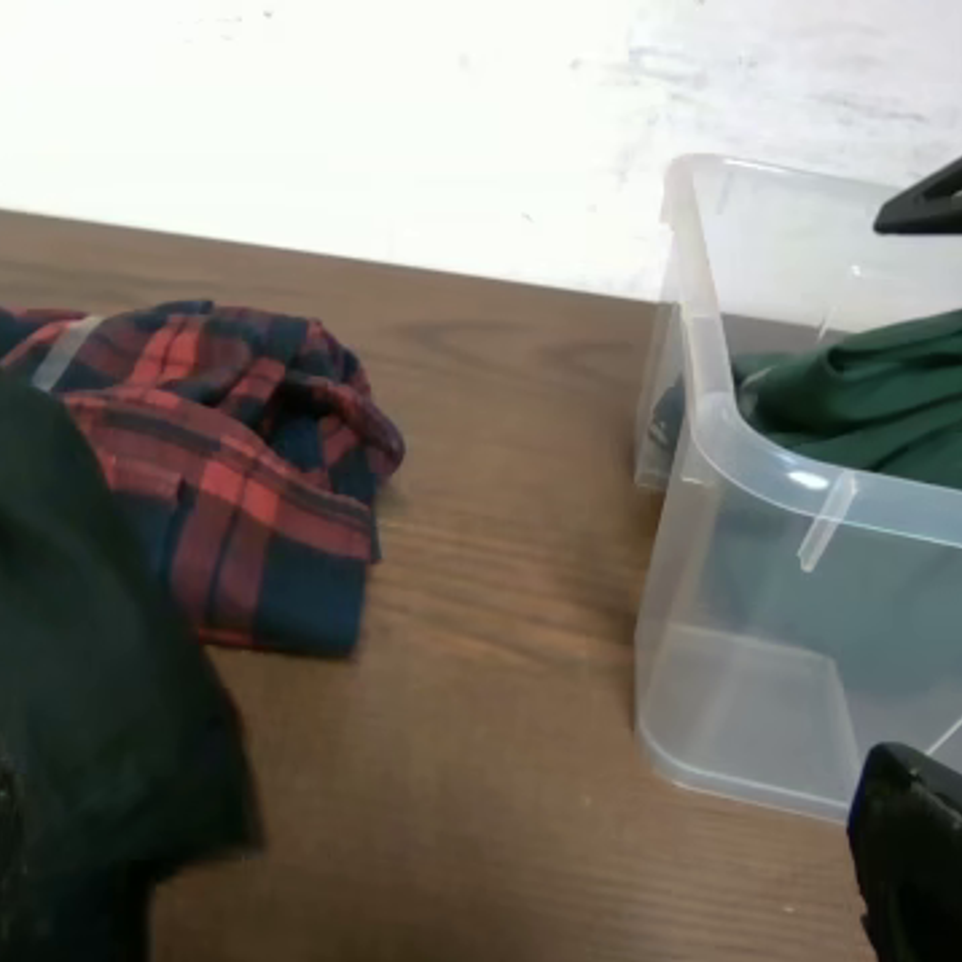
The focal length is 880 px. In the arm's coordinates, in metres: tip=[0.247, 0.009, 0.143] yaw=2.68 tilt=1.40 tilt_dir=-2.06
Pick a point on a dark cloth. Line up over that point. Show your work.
Dark cloth: at (213, 393)
Spot straight below the gripper: below the image
Error right in the image ≈ -0.067 m
Error up in the image ≈ 0.234 m
Image right, in the arm's axes = (cos(yaw), sin(yaw)) = (cos(2.68), sin(2.68)) = (-0.895, 0.445)
Image up, in the arm's axes = (-sin(yaw), cos(yaw)) = (-0.445, -0.895)
Move = error right · image right + error up · image up = -0.067 · (-0.895, 0.445) + 0.234 · (-0.445, -0.895) = (-0.044, -0.239) m
Target = tip + move = (0.247, 0.009) + (-0.044, -0.239) = (0.203, -0.230) m
Length of the move = √((-0.044)² + (-0.239)²) = 0.243 m
Lined up already (within 0.02 m)? 0.243 ≥ 0.02, so no
